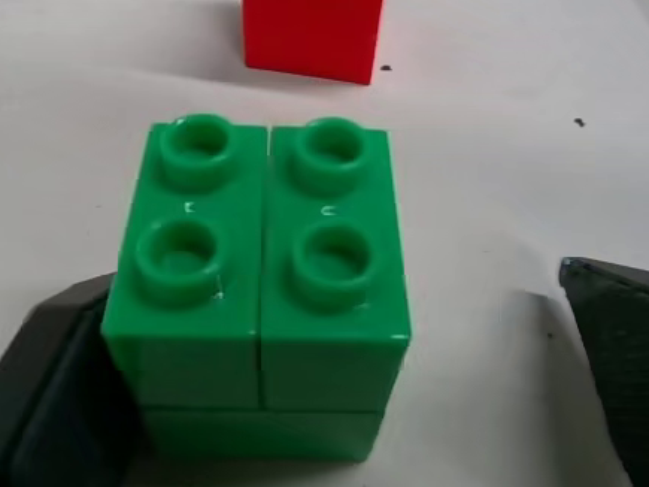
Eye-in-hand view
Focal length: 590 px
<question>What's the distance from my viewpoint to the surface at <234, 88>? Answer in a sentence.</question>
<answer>The depth is 140 millimetres.</answer>
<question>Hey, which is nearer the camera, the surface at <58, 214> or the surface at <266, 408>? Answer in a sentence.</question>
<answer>The surface at <266, 408> is the nearer one.</answer>
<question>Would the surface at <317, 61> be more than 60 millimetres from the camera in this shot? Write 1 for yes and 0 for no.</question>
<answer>1</answer>
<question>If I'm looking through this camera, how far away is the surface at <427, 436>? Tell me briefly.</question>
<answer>Close to 91 millimetres.</answer>
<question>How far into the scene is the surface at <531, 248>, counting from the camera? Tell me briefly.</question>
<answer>116 millimetres, roughly.</answer>
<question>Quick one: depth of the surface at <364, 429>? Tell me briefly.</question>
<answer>About 77 millimetres from the camera.</answer>
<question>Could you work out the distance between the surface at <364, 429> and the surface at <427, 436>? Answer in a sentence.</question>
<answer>It's about 19 millimetres.</answer>
